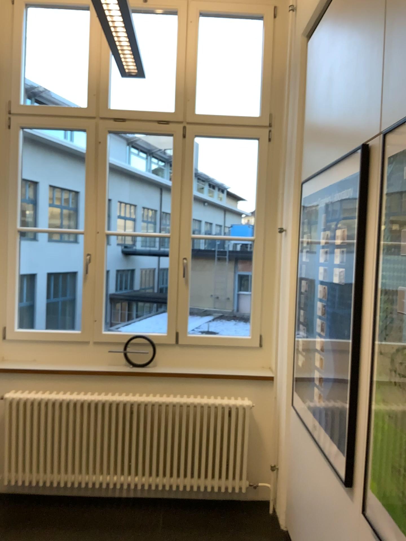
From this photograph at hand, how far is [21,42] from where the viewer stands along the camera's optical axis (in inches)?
126

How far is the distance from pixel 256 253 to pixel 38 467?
2.06 metres

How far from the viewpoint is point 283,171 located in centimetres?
303

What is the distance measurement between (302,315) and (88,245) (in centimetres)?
165

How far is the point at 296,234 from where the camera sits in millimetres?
2604

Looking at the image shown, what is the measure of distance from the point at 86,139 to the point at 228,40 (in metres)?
1.63

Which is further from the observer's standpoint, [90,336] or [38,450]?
[90,336]

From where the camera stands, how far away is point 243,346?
3.33 meters

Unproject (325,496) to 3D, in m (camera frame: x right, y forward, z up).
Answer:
(0.54, 1.97, -1.01)

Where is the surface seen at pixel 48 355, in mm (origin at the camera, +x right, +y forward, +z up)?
(-1093, 3232, -644)

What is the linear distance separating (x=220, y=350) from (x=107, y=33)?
2.16 meters

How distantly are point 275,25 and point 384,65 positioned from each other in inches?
77.3

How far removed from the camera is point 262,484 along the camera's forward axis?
2982mm

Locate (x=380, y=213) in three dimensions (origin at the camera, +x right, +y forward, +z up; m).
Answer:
(0.62, 1.58, 0.18)

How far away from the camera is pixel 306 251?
7.79ft

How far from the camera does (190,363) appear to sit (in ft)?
10.6

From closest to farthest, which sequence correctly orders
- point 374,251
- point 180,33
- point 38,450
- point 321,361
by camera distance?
point 374,251 → point 321,361 → point 38,450 → point 180,33

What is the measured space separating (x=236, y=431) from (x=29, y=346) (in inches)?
61.9

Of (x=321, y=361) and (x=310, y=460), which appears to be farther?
(x=310, y=460)

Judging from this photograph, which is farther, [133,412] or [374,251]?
[133,412]

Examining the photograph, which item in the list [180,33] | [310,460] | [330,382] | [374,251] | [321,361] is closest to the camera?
[374,251]

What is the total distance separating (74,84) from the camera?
4.44 m

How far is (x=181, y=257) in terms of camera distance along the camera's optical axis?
10.6ft
